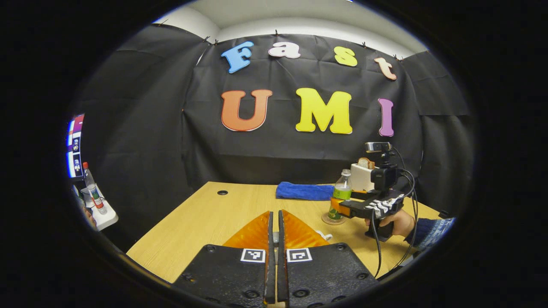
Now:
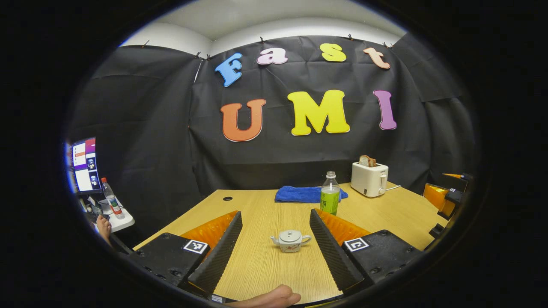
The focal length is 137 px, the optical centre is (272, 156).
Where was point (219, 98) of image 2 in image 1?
[222, 84]
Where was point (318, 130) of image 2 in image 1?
[322, 128]
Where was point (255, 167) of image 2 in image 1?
[253, 160]
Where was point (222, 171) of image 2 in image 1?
[215, 162]
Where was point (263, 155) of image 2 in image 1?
[263, 147]
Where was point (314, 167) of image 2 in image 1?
[313, 164]
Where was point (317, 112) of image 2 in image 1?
[323, 110]
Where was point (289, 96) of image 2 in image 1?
[298, 91]
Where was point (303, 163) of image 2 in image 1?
[304, 160]
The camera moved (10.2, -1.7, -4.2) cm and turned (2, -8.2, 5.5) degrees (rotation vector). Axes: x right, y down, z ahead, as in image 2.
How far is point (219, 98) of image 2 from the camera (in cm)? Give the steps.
Match in image 1: (222, 84)
Lens distortion: too large to triangulate
Estimated depth ≈ 82.6 cm
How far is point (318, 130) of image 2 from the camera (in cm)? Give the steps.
Match in image 1: (322, 128)
Lens distortion: too large to triangulate
Estimated depth ≈ 68.8 cm
